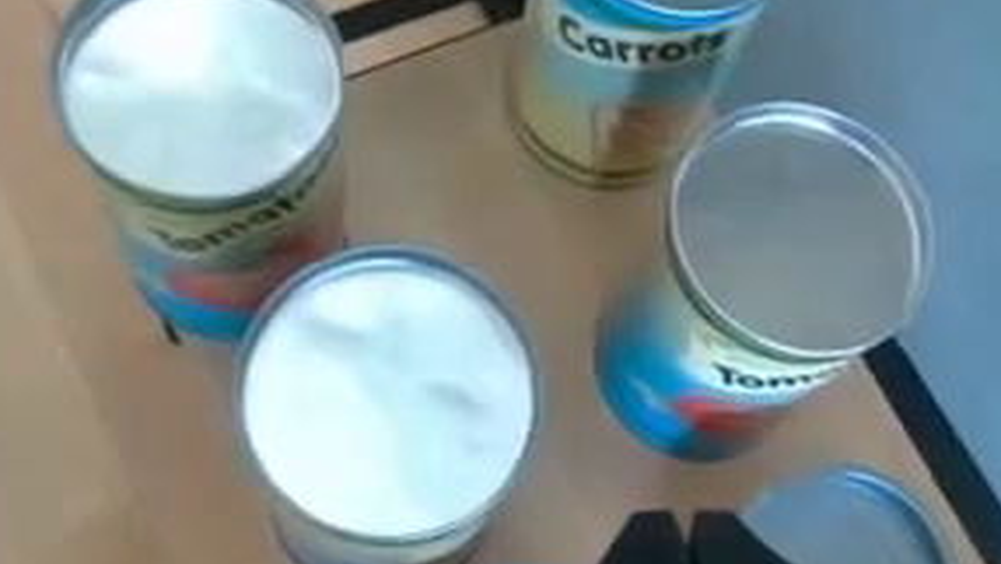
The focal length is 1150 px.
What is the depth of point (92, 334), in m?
0.489
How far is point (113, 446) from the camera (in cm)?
47.6
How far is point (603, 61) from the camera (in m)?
0.318
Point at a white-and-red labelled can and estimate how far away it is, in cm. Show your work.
Pixel: (782, 285)
Edge pixels: (665, 239), (872, 342)
Size in the image = sqrt((872 - 665)**2 + (342 - 239)**2) = 231 px
Physical size ~ 5.6 cm
Depth = focal length * physical size / size in the image = 1150 * 5.6 / 231 = 27.9 cm
